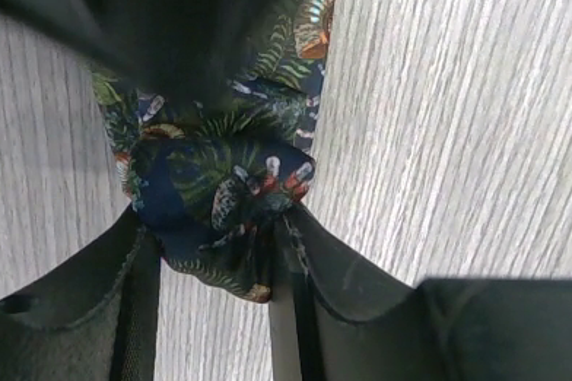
end effector tip to the small roll at (219, 196) distance (metres)	0.04
